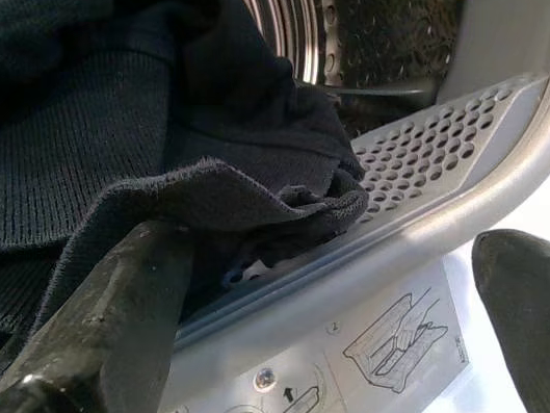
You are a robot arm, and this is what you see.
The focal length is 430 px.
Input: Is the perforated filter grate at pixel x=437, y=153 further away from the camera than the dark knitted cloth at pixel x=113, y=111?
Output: yes
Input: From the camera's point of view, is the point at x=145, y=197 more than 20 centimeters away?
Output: no
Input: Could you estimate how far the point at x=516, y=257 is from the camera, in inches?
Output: 3.2
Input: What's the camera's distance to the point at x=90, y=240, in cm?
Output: 8.6
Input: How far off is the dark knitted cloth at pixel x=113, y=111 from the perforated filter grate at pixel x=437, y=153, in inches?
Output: 4.7
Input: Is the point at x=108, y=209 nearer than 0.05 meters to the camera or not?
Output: no
